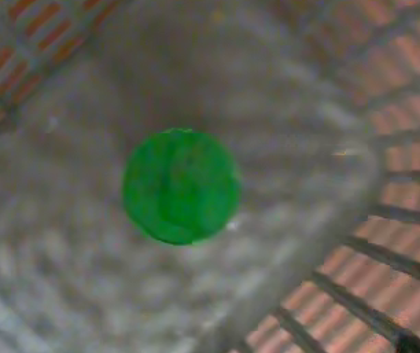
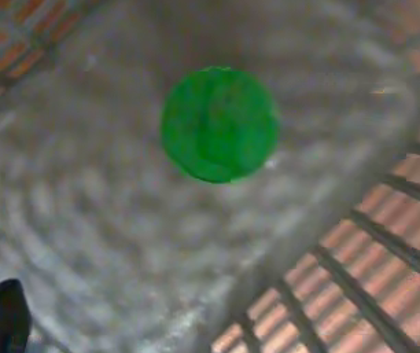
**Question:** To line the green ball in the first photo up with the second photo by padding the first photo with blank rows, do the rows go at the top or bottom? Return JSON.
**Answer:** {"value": "bottom"}

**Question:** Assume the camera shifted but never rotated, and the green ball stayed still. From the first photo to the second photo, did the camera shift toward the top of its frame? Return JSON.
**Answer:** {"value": "no"}

